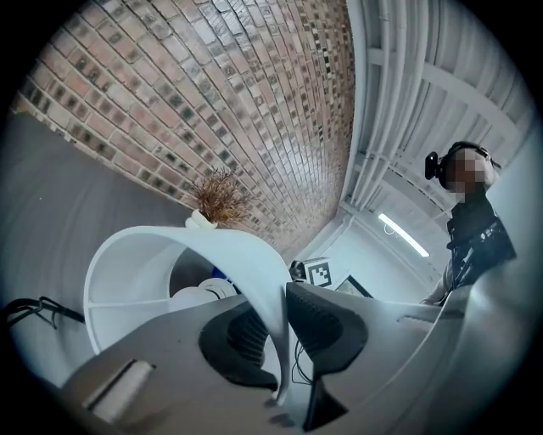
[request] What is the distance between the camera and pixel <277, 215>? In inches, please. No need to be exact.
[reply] Roughly 53 in.
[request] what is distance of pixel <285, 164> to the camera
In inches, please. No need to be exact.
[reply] Close to 37 in.
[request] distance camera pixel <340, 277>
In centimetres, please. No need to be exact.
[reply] It's about 286 cm away.
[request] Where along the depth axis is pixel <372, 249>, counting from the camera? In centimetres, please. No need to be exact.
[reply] About 274 cm from the camera.
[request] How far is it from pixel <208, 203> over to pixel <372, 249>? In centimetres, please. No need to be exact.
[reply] They're about 368 cm apart.
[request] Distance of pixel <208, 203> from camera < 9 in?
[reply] no
